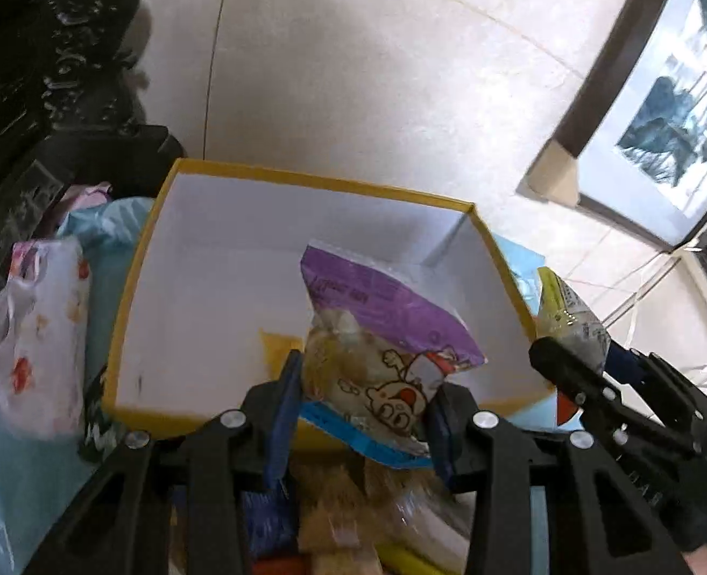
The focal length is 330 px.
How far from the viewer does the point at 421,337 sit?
9.6cm

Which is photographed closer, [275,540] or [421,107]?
[275,540]

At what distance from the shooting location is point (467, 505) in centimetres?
22.4

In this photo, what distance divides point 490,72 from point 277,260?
1.151ft

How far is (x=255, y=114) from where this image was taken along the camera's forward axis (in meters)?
0.353

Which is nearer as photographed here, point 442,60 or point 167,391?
point 167,391

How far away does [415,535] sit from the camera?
183 mm

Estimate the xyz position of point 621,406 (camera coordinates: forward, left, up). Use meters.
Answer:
(0.096, -0.109, -0.050)

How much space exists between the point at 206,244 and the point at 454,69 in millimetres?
358

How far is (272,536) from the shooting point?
0.173 m

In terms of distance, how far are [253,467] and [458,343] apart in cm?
6.7

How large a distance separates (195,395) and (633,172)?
0.715m

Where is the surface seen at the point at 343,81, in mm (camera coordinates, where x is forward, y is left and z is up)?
(330, 13, 237)

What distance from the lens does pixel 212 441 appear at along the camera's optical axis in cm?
6.8

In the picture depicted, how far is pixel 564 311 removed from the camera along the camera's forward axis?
14.0cm

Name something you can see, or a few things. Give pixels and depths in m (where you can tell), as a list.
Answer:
- light blue cloth (14, 475)
- yellow box (127, 319): 0.171 m
- white flowered bag (35, 339)
- purple-topped snack bag (385, 339): 0.095 m

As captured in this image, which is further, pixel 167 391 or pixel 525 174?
pixel 525 174

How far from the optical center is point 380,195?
1.065 feet
